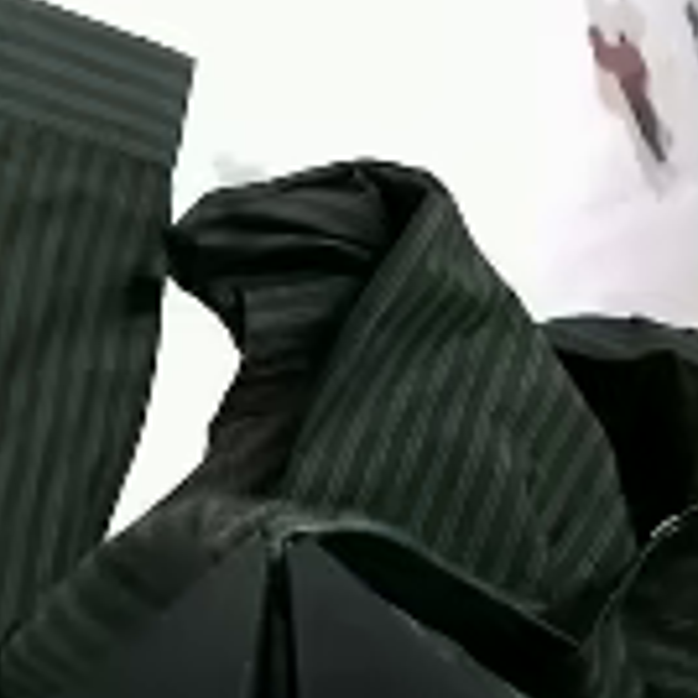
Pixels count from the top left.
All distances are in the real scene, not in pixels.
Question: how far away is pixel 190,393 from pixel 695,2
Use a full sentence.
Answer: From pixel 695,2 to pixel 190,393 it is 32.8 cm.

Question: Pixel 690,44 and pixel 190,393: which is further from the camera? Use a full sentence.
Answer: Of pixel 690,44 and pixel 190,393, the one farther from the camera is pixel 690,44.

Question: how far away is pixel 335,28 from the camera in this shot
Use a full sentence.
Answer: In camera coordinates, pixel 335,28 has a depth of 53.7 cm.

Question: Can you tell how far pixel 570,205 is from the camera? Use a full sentence.
Answer: In camera coordinates, pixel 570,205 has a depth of 58.9 cm.

Question: Which is the more faraway one, pixel 195,117 or pixel 695,2? Use a full sentence.
Answer: Seen from the camera, of pixel 195,117 and pixel 695,2 the further one is pixel 695,2.

Question: Depth to pixel 596,23, please. Use a full sentence.
Answer: Looking through the camera, pixel 596,23 is about 60.1 cm away.

